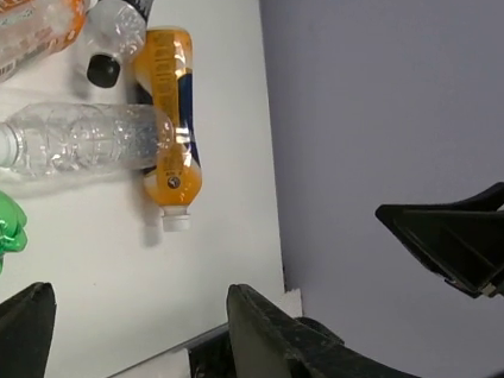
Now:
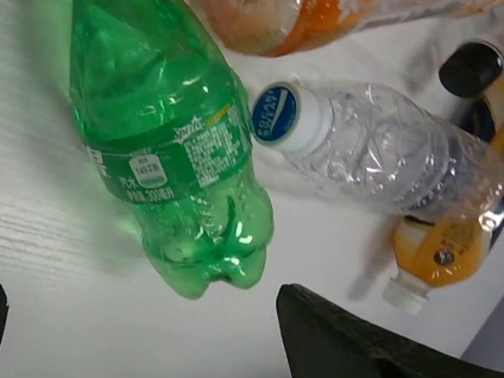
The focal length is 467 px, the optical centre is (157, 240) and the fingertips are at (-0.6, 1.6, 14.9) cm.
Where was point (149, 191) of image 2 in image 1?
out of view
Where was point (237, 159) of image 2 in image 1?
out of view
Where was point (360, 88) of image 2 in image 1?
[24, 110]
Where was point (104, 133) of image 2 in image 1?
out of view
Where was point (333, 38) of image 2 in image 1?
out of view
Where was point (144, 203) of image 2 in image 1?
out of view
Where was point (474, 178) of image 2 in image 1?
[144, 126]
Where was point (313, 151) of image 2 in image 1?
[15, 156]
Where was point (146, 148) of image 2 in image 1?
out of view
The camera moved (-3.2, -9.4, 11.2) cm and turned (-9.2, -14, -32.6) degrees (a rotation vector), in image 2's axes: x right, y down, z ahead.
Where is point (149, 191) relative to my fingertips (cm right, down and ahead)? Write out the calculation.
Match in image 1: out of view, so can't triangulate
Depth by eye ≈ 16.9 cm
Right of the camera = (x − centre x) × depth / focal length = (149 − 157) × 16.9 / 467 = -0.3 cm
Down from the camera = (y − centre y) × depth / focal length = (191 − 240) × 16.9 / 467 = -1.8 cm
Offset = (right, down, depth) − fingertips = (-0.3, -1.8, 16.9) − (-0.6, 1.6, 14.9) = (0.3, -3.4, 2.0) cm
If I closed now, would that point be between the fingertips? no
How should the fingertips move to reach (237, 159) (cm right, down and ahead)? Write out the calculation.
Match in image 1: out of view, so can't triangulate
Depth by eye ≈ 16.9 cm
Right of the camera = (x − centre x) × depth / focal length = (237 − 157) × 16.9 / 467 = 2.9 cm
Down from the camera = (y − centre y) × depth / focal length = (159 − 240) × 16.9 / 467 = -2.9 cm
Offset = (right, down, depth) − fingertips = (2.9, -2.9, 16.9) − (-0.6, 1.6, 14.9) = (3.5, -4.5, 2.0) cm
If I closed now, would that point be between the fingertips? no
